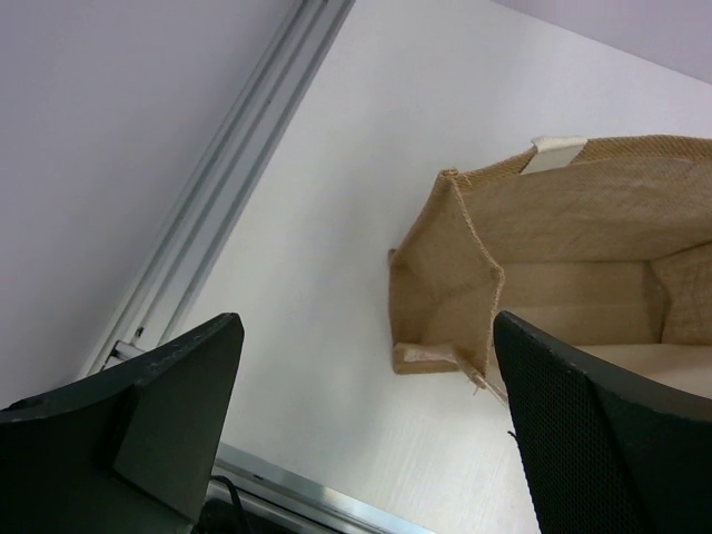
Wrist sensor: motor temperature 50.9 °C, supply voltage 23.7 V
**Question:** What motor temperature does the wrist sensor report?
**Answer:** The motor temperature is 50.9 °C.

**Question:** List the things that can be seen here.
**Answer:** A brown woven container, a white surface, metal rails, a dark cable and two black gripper fingers.

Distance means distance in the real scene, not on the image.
**Question:** Straight-line distance, point (536, 120) to point (364, 287)? A rough figure will do. Don't use digits.
**Answer:** thirteen inches

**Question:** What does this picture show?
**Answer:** An open, empty-looking brown container of coarse woven fabric sits on a white surface, with two black gripper fingers in the foreground.

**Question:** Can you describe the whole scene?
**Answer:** A pale work surface is edged by metal rails on the left and at the bottom, with plain light walls or panels beyond it. A brown woven fabric container stands open on the right, partly cut off by the edge of the photo. Two dark gripper fingers reach in from the bottom corners.

